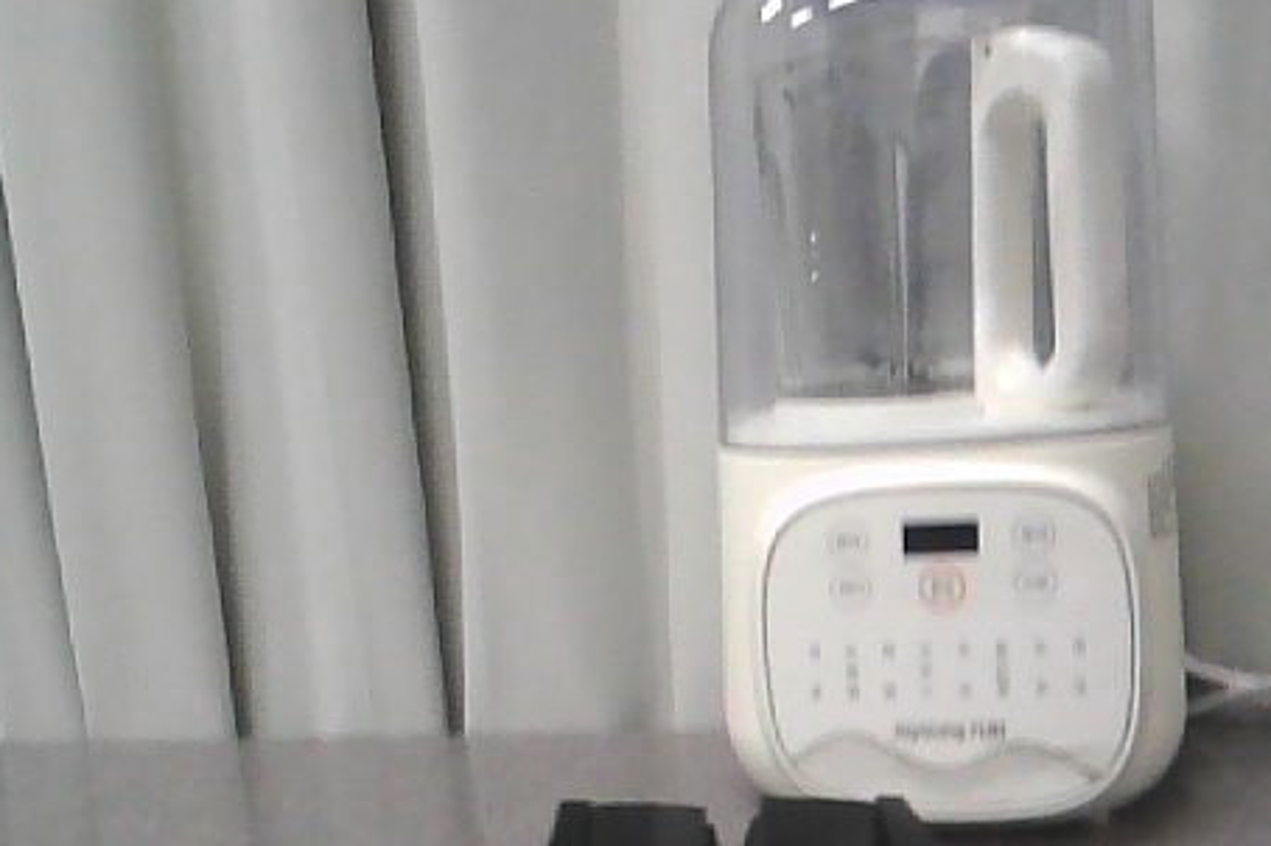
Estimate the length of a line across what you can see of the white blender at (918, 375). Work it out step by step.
Physical size ≈ 19.8 cm
Edges: (723, 381), (1156, 368)
Size in pixels = √((1156 - 723)² + (381 - 368)²) = 433 px
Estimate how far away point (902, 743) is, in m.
0.567
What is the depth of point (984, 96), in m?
0.582
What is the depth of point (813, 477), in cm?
56.8
